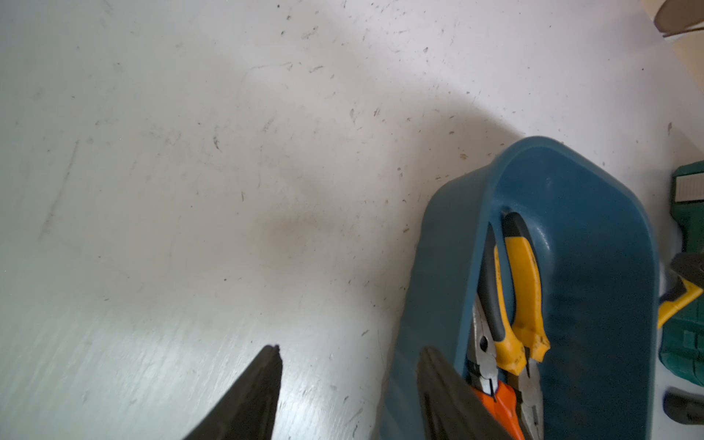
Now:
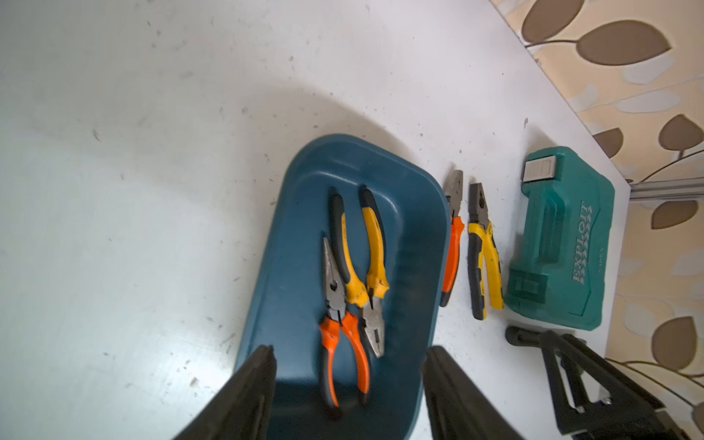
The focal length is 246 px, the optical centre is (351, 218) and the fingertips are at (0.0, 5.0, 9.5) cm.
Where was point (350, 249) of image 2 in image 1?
[503, 293]
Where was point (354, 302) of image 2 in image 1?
[510, 368]
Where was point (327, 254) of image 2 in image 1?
[475, 301]
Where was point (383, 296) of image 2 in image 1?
[542, 359]
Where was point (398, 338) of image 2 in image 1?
[558, 418]
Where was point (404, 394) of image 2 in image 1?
out of view
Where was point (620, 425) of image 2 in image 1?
out of view
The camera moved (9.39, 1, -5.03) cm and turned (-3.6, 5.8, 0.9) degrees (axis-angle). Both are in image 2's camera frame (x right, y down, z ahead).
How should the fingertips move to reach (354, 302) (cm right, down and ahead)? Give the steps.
Match in image 1: (510, 368)
Lens distortion: small
With the camera's turn undone = (510, 368) rotated by (3.6, -5.8, -0.9) degrees = (474, 338)
Parallax in x = 474 - 354 = 120 px
Pixels from centre = 474 - 351 = 123 px
Depth = (focal length * move right - pixels from centre * move ahead) / parallax = (246 * 9.39 - 123 * (-5.03)) / 120 = (2309.94 - (-618.69)) / 120 = 2928.63 / 120 = 24.4 cm
Right of the camera: about 0.3 cm
Down from the camera: about 7.8 cm
Offset = (right, down, depth) - fingertips = (0.3, 7.8, 24.4) - (0.0, 5.0, 9.5) = (0.3, 2.8, 14.9) cm
If I closed now, would that point be between the fingertips? no
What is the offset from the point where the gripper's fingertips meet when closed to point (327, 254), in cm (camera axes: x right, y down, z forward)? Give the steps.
Match in image 1: (475, 301)
Lens distortion: small
With the camera's turn undone = (475, 301) rotated by (3.6, -5.8, -0.9) degrees = (444, 279)
Parallax in x = 444 - 327 = 117 px
Pixels from centre = 444 - 351 = 93 px
Depth = (focal length * move right - pixels from centre * move ahead) / parallax = (246 * 9.39 - 93 * (-5.03)) / 117 = (2309.94 - (-467.79)) / 117 = 2777.73 / 117 = 23.7 cm
Right of the camera: about -2.3 cm
Down from the camera: about 3.2 cm
Offset = (right, down, depth) - fingertips = (-2.3, 3.2, 23.7) - (0.0, 5.0, 9.5) = (-2.3, -1.8, 14.2) cm
If I closed now, would that point be between the fingertips? no
